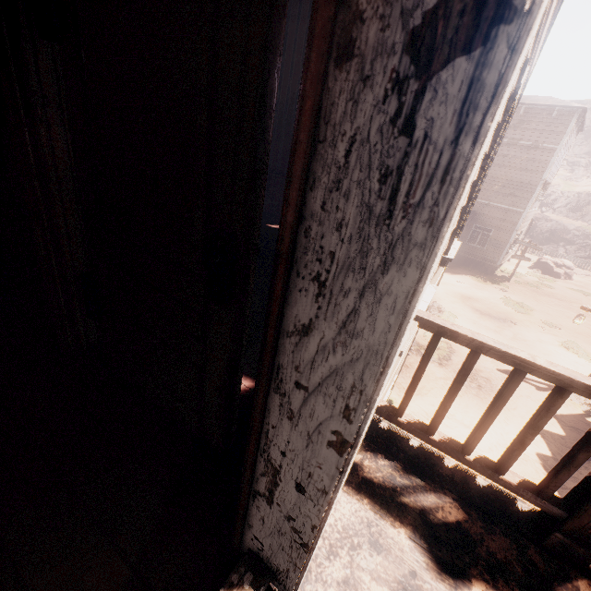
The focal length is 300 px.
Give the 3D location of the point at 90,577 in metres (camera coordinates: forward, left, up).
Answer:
(1.08, 0.75, -1.04)

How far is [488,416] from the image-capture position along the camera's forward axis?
1578mm

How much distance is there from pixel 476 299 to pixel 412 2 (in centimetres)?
2062

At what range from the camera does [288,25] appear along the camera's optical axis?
5.36 meters

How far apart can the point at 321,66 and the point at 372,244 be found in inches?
11.7

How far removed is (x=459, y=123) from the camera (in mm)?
415

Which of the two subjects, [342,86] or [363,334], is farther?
[363,334]

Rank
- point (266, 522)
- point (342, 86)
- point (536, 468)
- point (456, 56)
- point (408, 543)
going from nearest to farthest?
point (456, 56) → point (342, 86) → point (266, 522) → point (408, 543) → point (536, 468)

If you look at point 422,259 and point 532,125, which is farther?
point 532,125

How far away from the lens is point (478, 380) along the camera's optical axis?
10906mm

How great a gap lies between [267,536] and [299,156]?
1.25 metres

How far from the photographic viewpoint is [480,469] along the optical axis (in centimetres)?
168

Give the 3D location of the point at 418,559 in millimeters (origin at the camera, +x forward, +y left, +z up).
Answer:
(1409, -588, -1257)

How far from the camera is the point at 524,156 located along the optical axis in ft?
64.4

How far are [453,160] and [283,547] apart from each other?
4.13ft

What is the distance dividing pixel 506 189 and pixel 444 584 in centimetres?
2547

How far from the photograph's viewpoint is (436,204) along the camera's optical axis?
0.46 m

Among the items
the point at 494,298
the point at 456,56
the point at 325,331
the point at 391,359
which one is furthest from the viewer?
the point at 494,298

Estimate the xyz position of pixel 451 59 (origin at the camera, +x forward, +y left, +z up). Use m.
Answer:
(0.40, -0.21, 0.32)

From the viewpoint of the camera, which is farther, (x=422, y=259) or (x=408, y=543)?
(x=408, y=543)

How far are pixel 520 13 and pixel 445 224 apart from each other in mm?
255

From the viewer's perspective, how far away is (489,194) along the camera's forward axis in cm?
2141

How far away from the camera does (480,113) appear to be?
15.7 inches
